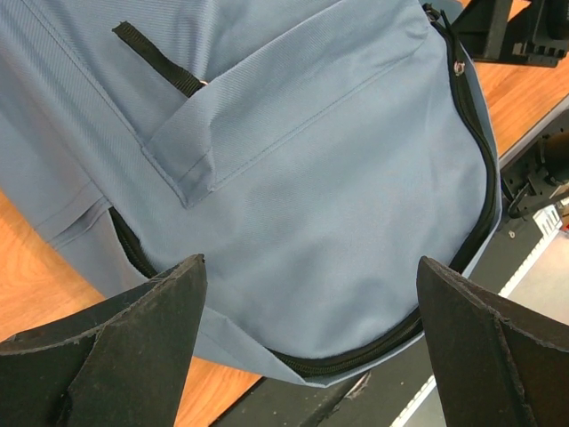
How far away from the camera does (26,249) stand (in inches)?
10.32

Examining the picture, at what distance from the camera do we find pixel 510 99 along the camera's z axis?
0.473 m

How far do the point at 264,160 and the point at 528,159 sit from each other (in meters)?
0.386

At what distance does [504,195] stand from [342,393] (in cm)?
29.9

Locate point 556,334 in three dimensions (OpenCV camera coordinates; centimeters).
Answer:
(5.5, 2.5, 7.3)

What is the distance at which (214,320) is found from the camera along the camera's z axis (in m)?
0.225

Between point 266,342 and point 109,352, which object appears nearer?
point 109,352

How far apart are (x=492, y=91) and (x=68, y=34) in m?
0.454

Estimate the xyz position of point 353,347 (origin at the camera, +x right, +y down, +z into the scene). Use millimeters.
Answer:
(46, 89, 251)

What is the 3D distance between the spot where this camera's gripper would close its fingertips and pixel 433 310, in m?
0.048

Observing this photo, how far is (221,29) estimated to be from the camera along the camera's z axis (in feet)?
0.646

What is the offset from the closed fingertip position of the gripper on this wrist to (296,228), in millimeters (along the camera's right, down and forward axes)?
(-2, -8, 123)

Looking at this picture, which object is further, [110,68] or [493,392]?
[110,68]

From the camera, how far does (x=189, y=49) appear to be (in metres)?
0.191

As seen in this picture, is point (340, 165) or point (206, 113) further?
point (340, 165)

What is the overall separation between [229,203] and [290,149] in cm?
5.4

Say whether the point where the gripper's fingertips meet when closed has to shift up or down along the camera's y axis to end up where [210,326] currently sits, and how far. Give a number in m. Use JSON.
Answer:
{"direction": "down", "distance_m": 0.046}

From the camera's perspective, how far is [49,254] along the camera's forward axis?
0.875ft

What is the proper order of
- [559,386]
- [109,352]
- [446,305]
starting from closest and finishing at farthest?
[559,386] → [109,352] → [446,305]

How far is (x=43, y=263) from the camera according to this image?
0.867 ft

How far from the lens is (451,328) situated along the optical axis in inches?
4.26

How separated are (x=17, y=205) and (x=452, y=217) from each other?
0.316 meters

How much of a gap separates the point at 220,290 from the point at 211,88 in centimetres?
12.2

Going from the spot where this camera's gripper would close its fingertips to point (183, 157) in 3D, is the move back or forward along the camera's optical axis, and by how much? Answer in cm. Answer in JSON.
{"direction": "forward", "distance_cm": 5.4}

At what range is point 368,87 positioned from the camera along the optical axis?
10.96 inches

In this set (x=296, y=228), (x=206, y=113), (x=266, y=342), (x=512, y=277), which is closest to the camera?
(x=206, y=113)

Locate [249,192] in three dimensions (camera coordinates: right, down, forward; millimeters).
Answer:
(-21, -13, 239)
